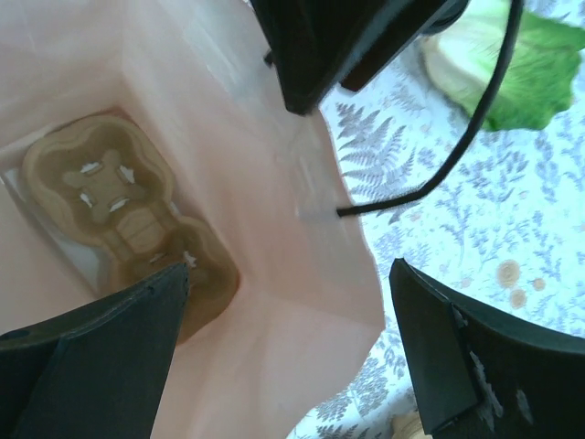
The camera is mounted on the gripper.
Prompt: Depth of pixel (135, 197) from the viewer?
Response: 32.9 cm

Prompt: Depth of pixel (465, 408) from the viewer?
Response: 8.6 cm

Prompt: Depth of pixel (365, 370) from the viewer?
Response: 45.0 cm

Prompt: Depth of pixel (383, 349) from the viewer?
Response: 45.3 cm

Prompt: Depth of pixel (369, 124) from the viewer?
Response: 42.1 cm

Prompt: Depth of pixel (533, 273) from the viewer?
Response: 49.2 cm

